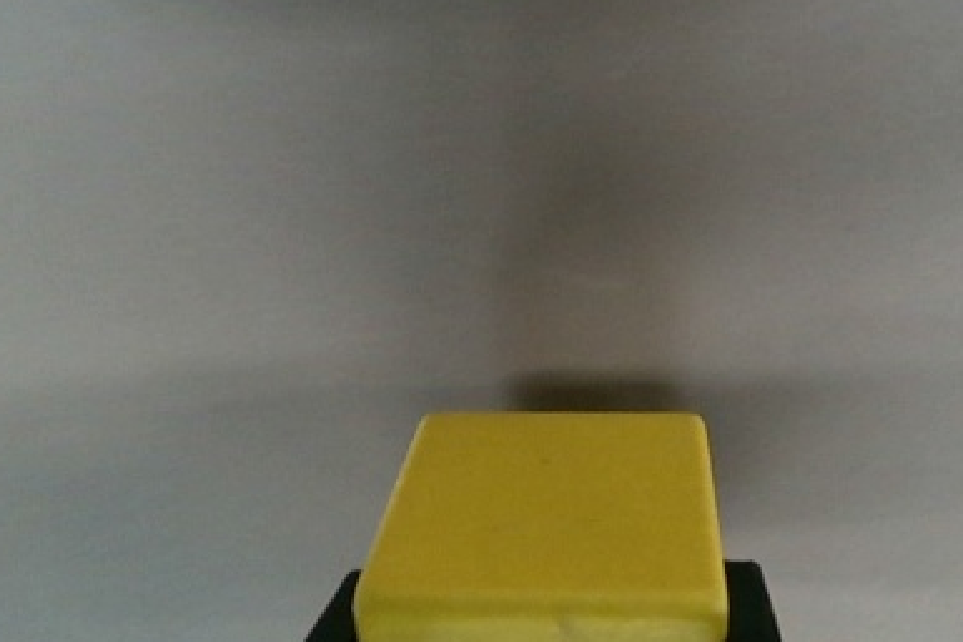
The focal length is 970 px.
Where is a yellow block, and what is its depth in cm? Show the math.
Pixel: (540, 605)
Opposite edges: (359, 634), (723, 634)
Size in the image = 723 − 359 = 364 px
Real size ≈ 4.8 cm
Depth = focal length × real size / size in the image = 970 × 4.8 / 364 = 12.8 cm
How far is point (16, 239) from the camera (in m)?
0.179
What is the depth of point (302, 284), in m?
0.179
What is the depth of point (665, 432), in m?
0.163
